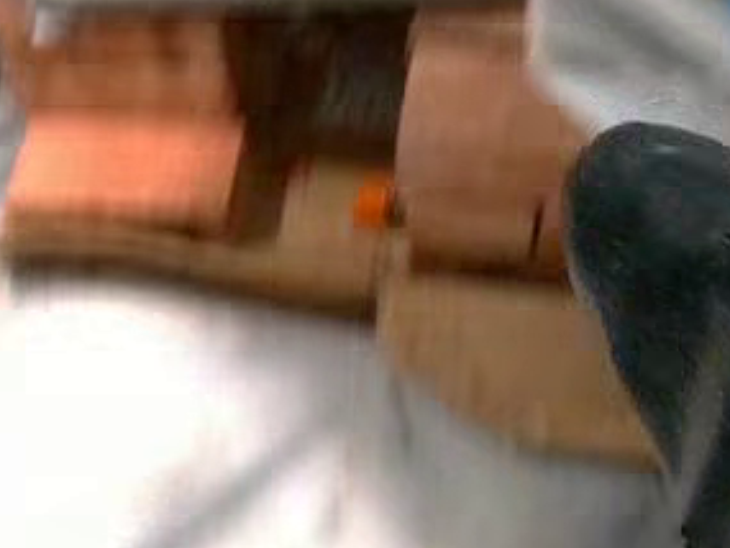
<question>Is point x=124, y=80 at less than 200 cm from the camera?
1. No 2. Yes</question>
<answer>2.</answer>
<question>distance camera point x=680, y=206
1. 35.1 cm 2. 70.5 cm 3. 17.5 cm 4. 8.7 cm</question>
<answer>4.</answer>
<question>I need to know which of point x=587, y=259 and point x=408, y=334 is farther from the camera.
1. point x=408, y=334 2. point x=587, y=259</question>
<answer>1.</answer>
